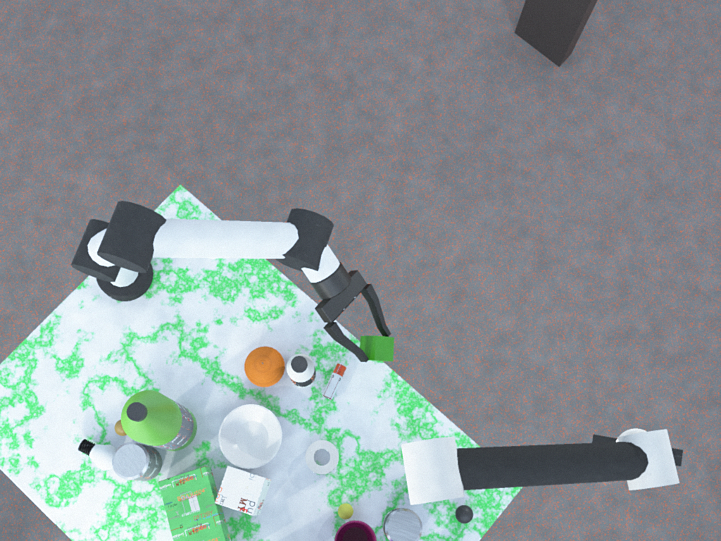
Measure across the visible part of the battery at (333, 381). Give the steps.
True size ≈ 7.1 cm
Endpoints: (326, 398), (342, 365)
Apparent size = √((342 − 326)² + (398 − 365)²) = 37 px
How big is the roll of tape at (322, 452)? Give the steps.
True size ≈ 6.3 cm
Endpoints: (322, 440), (322, 474)
Apparent size = 474 − 440 = 34 px
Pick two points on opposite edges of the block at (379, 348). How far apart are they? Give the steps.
True size ≈ 6.2 cm
Endpoints: (359, 347), (392, 349)
Apparent size = √((392 − 359)² + (349 − 347)²) = 33 px
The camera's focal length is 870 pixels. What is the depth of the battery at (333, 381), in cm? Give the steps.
Distance from the camera = focal length × true size ÷ apparent size = 870 × 7.1 ÷ 37 = 166.9 cm
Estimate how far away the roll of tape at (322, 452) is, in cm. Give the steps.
Distance from the camera = focal length × true size ÷ apparent size = 870 × 6.3 ÷ 34 = 161.2 cm
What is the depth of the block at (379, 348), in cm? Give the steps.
Distance from the camera = focal length × true size ÷ apparent size = 870 × 6.2 ÷ 33 = 163.5 cm
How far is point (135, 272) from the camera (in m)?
1.70
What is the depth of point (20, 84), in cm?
286.1
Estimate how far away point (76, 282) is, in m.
2.69
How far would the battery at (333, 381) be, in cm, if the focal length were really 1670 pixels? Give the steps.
Distance from the camera = focal length × true size ÷ apparent size = 1670 × 7.1 ÷ 37 = 320.5 cm
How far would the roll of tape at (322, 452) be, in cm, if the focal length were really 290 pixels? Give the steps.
Distance from the camera = focal length × true size ÷ apparent size = 290 × 6.3 ÷ 34 = 53.7 cm
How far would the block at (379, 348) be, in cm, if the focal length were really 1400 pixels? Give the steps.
Distance from the camera = focal length × true size ÷ apparent size = 1400 × 6.2 ÷ 33 = 263.0 cm
